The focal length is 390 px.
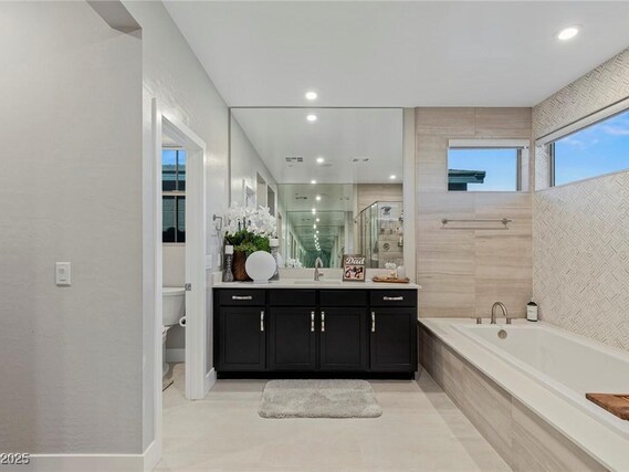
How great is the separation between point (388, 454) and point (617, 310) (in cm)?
196

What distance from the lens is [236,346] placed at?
3373 millimetres

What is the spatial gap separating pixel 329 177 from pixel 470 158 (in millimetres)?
1455

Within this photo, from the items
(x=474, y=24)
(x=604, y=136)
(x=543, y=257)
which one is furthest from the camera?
(x=543, y=257)

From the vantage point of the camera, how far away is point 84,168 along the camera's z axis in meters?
2.01

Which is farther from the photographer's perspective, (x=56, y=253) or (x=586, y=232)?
(x=586, y=232)

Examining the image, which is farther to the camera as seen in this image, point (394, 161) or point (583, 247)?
point (394, 161)

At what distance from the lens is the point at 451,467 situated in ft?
6.84

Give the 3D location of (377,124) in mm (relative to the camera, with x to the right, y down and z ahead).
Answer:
(639, -1128, 3879)

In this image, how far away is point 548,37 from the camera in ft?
8.17

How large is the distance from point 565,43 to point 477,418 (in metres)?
2.56

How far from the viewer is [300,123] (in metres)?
3.87

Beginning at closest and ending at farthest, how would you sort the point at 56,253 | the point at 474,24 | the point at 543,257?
the point at 56,253
the point at 474,24
the point at 543,257

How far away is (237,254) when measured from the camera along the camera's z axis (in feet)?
11.8

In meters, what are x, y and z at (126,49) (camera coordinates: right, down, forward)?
(-0.96, -0.95, 1.98)

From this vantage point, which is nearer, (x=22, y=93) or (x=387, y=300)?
(x=22, y=93)

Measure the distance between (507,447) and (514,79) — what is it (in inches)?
107

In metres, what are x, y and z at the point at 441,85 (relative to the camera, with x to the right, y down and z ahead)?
(1.09, -1.29, 3.28)

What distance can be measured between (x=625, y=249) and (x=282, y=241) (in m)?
2.84

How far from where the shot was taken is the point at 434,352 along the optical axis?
3.35 metres

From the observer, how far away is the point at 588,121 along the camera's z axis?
3.01m

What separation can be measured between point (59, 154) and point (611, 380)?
12.0 ft

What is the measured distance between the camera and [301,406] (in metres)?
2.82
